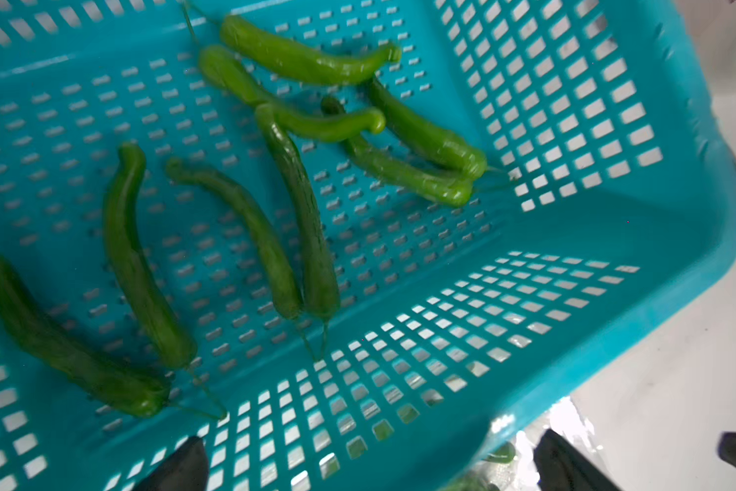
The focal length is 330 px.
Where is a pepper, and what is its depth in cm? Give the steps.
Location: (290, 59)
Opposite edges: (221, 39), (379, 68)
Size in pixels = √((379 − 221)² + (68 − 39)²) = 161 px
Physical size ≈ 9.0 cm
Depth = focal length × physical size ÷ size in pixels = 330 × 9.0 ÷ 161 = 18.4 cm
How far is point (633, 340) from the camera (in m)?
0.121
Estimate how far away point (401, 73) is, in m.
0.220
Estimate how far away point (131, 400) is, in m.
0.160
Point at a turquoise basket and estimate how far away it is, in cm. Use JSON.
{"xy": [498, 296], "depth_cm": 16.7}
